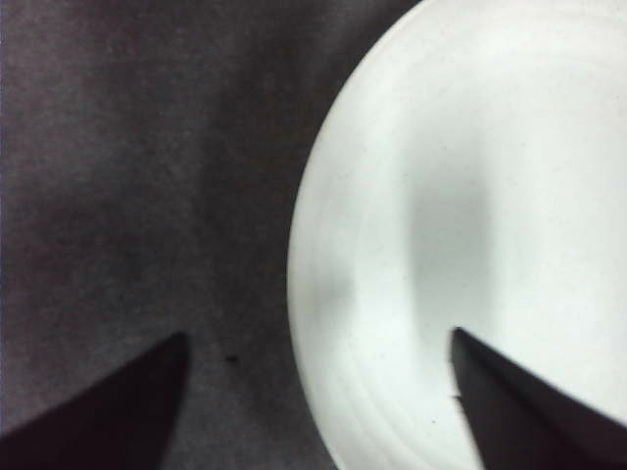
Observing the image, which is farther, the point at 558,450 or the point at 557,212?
the point at 557,212

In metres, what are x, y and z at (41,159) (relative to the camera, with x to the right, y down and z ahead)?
(-0.084, -0.023, 0.135)

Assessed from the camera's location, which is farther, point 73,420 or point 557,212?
point 557,212

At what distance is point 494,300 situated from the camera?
0.16 m

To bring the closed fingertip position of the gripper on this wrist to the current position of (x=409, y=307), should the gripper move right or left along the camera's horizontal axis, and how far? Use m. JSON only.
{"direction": "right", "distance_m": 0.029}

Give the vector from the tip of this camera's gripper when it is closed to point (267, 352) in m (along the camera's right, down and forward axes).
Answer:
(-0.018, 0.008, 0.022)

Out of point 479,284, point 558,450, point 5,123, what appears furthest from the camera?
point 479,284

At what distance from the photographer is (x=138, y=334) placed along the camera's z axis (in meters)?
0.14

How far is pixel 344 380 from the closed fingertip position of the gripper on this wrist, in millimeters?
20

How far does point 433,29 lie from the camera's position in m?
0.13

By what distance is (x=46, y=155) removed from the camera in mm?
135

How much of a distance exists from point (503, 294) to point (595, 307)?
0.04 meters

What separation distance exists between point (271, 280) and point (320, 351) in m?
0.03

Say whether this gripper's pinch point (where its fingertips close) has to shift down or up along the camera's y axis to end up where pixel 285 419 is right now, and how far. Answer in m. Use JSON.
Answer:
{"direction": "down", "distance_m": 0.031}

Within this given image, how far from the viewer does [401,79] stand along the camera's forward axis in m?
0.14

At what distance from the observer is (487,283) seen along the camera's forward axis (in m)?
0.16

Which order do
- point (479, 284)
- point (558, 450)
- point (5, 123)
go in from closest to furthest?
point (558, 450) → point (5, 123) → point (479, 284)

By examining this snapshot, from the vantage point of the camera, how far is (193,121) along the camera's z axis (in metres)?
0.14

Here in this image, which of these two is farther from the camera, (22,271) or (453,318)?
(453,318)

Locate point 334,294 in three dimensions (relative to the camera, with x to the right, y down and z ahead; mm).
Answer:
(4, 18, 136)

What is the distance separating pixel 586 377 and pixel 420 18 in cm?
13.7

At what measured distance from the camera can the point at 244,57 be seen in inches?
5.68

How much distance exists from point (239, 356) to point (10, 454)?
0.08 meters

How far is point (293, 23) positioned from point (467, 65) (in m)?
0.06

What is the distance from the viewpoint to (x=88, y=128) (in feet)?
0.45

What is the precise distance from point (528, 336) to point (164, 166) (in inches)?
5.42

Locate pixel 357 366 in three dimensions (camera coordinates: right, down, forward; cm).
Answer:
(1.1, 4.1, 14.0)
